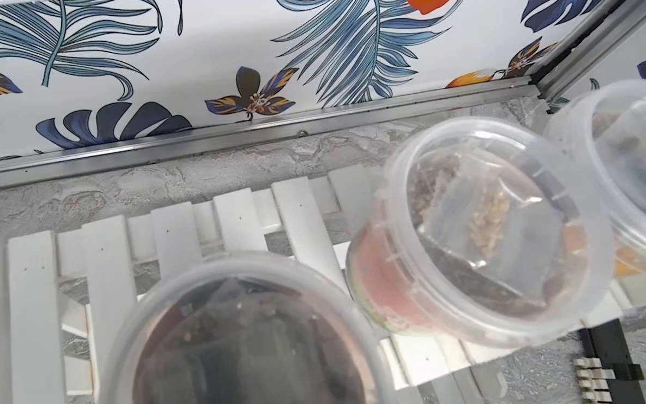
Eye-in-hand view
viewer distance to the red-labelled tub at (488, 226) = 13.0 cm.
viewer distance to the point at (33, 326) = 12.6 cm.
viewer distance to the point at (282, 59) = 47.2 cm.
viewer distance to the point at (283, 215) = 17.9 cm.
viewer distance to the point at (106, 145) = 46.2 cm.
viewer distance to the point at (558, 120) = 16.5 cm.
